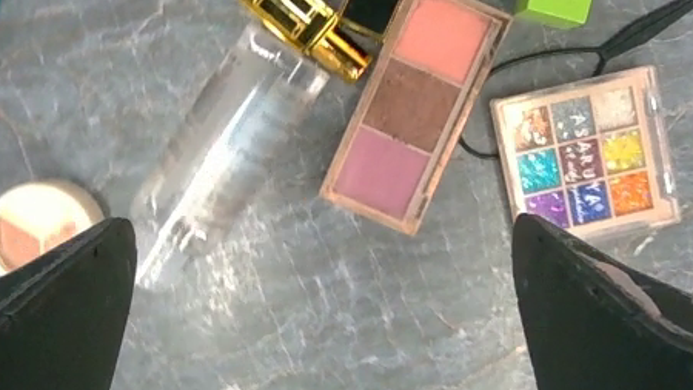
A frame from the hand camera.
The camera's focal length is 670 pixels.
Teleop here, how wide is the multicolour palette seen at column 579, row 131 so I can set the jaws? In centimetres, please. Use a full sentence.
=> The width across the multicolour palette seen at column 579, row 131 works out to 7.2 centimeters.
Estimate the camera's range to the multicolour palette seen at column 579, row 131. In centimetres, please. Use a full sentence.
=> The photo places the multicolour palette seen at column 579, row 131 at a depth of 29.1 centimeters.
